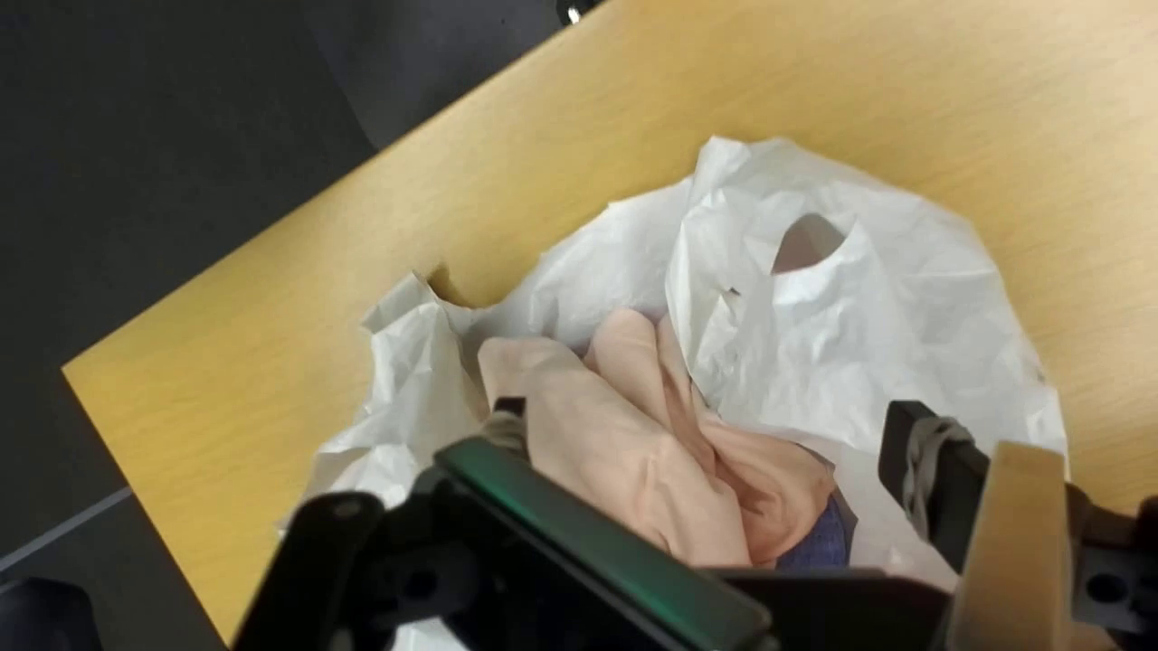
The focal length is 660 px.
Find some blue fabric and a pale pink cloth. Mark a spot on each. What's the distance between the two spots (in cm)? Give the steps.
Blue fabric: pixel (821, 550), depth ≈ 35.6 cm
Pale pink cloth: pixel (657, 457), depth ≈ 32.4 cm
Difference across the image ≈ 10.7 cm
Depth difference = 35.6 - 32.4 = 3.2 cm
Distance = √(difference across the image² + depth difference²) = √(10.7² + 3.2²) = 11.2 cm
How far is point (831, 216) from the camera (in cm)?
26.6
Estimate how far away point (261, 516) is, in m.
0.505
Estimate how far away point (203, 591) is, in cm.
54.1
